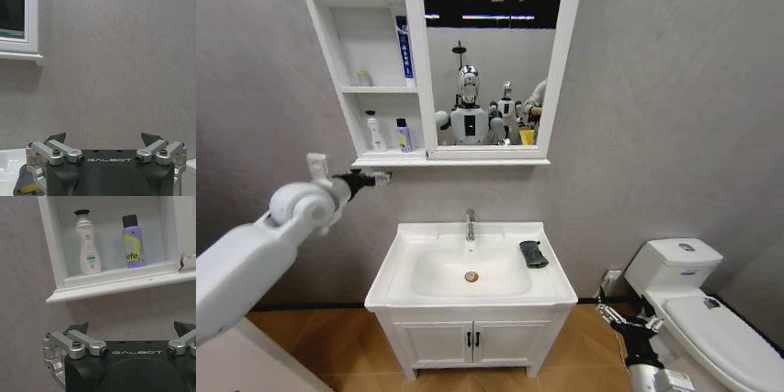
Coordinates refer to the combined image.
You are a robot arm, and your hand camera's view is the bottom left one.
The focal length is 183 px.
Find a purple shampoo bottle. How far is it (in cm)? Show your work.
Position in the image: (133, 241)
Endpoints: (129, 215), (136, 267)
Apparent size = √((136 − 129)² + (267 − 215)²) = 52 px
Physical size ≈ 12.1 cm
Distance from the camera = focal length × physical size / apparent size = 183 × 12.1 / 52 = 42.6 cm
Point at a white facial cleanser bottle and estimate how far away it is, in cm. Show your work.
Position in the image: (87, 241)
Endpoints: (84, 209), (91, 274)
Apparent size = √((91 − 84)² + (274 − 209)²) = 65 px
Physical size ≈ 14.7 cm
Distance from the camera = focal length × physical size / apparent size = 183 × 14.7 / 65 = 41.4 cm
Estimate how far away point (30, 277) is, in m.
0.49
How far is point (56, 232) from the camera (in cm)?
41.0
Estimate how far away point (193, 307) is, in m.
0.55
